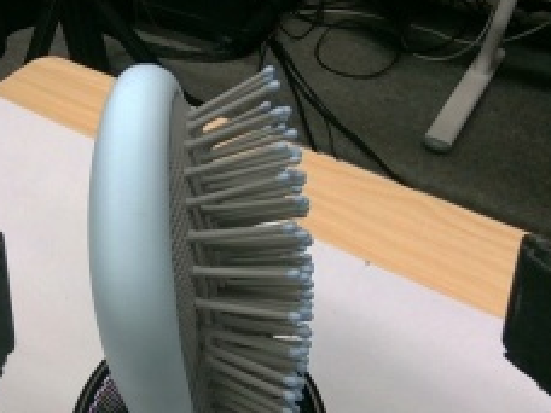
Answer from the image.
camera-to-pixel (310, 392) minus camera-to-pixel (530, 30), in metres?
Approx. -1.5 m.
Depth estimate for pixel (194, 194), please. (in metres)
Approx. 0.1 m.
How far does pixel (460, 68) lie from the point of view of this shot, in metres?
Approx. 1.6 m.
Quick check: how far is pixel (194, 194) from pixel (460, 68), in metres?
Approx. 1.7 m.
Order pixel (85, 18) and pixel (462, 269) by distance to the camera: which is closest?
Pixel (462, 269).
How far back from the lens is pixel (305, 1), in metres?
Approx. 1.9 m.
